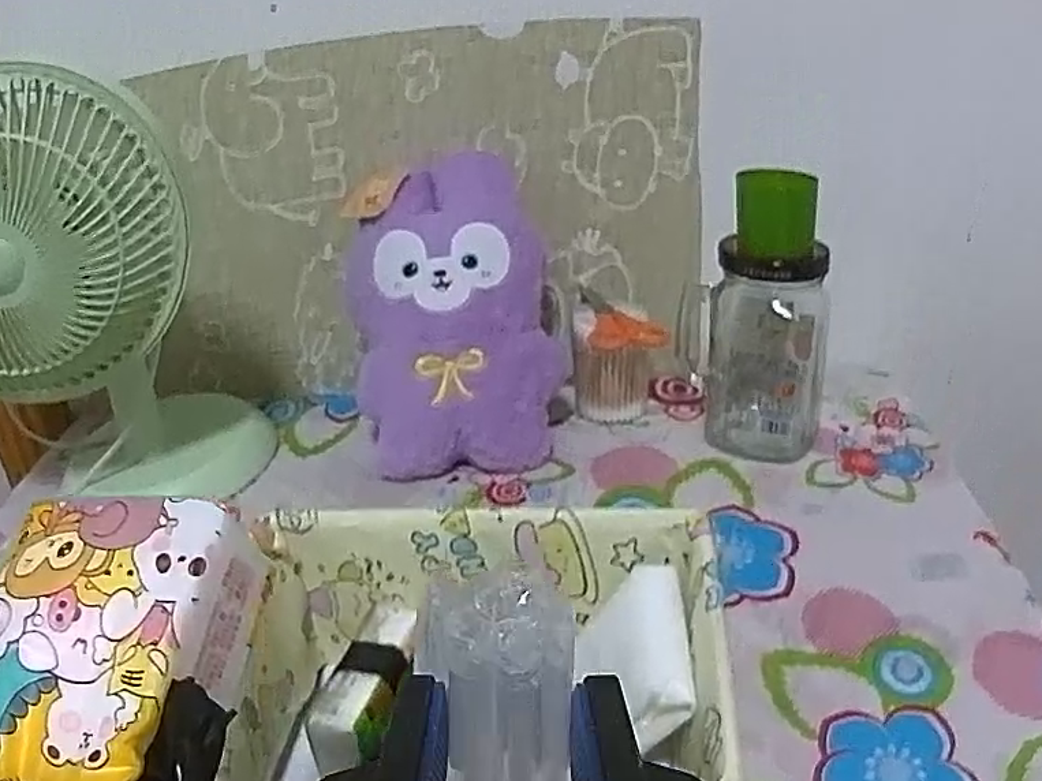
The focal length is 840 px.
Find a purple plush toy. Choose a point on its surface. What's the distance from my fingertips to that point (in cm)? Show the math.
Where the fingertips would meet: at (511, 721), depth ≈ 12.9 cm
Purple plush toy: at (451, 318), depth ≈ 52.2 cm
Forward = object depth - fingertip depth = 52.2 - 12.9 = 39.3 cm
Right of the fingertips ≈ -3.4 cm
Down from the fingertips ≈ -14.4 cm
Straight-line distance = √(forward² + right² + down²) = √(39.3² + (-3.4)² + (-14.4)²) = 42.0 cm
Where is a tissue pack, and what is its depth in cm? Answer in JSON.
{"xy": [74, 647], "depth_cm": 12.1}
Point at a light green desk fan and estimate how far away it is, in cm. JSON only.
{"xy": [26, 266], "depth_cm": 39.2}
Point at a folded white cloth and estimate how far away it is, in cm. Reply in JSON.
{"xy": [654, 639], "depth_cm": 29.2}
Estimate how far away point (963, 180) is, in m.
0.56
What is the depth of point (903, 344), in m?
0.63
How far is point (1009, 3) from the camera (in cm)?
47.2
